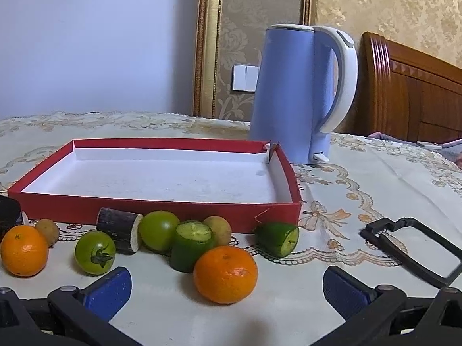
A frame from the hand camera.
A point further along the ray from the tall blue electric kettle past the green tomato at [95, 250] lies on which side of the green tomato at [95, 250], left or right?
left
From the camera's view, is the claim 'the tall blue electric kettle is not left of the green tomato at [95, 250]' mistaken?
no
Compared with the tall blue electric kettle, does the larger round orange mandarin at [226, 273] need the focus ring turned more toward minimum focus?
yes
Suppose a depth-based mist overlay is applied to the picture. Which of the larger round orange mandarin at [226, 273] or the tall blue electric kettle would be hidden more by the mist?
the tall blue electric kettle
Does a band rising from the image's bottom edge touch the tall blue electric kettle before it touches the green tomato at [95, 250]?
no
